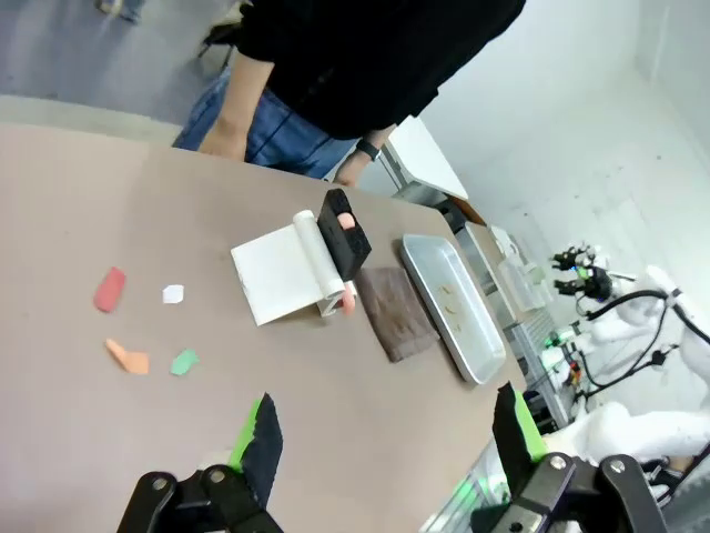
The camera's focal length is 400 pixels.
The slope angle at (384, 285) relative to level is 4°.
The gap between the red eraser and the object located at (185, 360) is 77 millimeters.
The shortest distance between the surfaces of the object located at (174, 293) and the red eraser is 43 millimeters.
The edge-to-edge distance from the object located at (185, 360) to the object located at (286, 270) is 97 millimeters.
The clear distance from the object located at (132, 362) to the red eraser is 28 millimeters.
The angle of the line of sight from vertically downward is 60°.
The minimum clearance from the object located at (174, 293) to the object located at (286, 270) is 83 millimeters.
